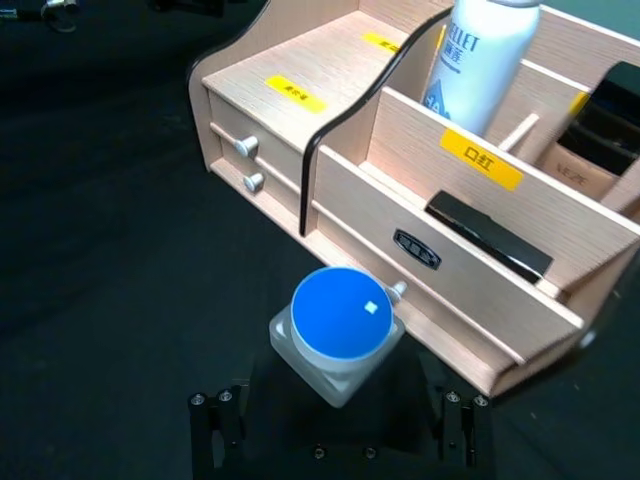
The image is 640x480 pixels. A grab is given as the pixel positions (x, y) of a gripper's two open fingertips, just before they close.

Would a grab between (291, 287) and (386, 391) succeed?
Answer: Yes

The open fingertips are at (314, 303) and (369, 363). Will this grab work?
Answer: No

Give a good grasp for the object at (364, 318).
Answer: [[291, 289], [393, 379]]

